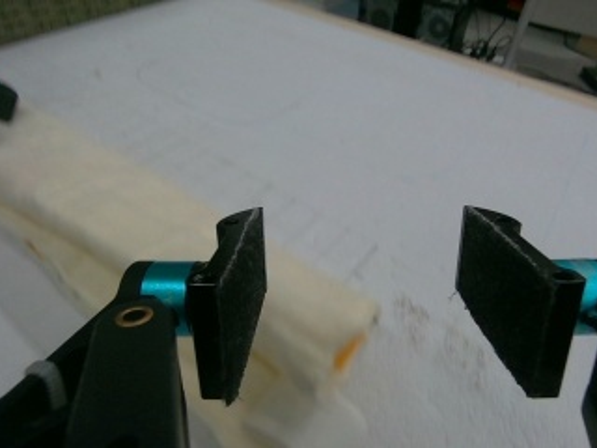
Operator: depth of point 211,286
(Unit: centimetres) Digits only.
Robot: 7.0
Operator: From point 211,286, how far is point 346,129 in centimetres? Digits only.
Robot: 25.4
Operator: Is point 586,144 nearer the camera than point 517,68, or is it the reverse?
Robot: point 586,144
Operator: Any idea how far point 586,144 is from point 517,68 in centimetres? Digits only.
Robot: 197.4
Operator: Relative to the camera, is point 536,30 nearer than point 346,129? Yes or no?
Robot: No
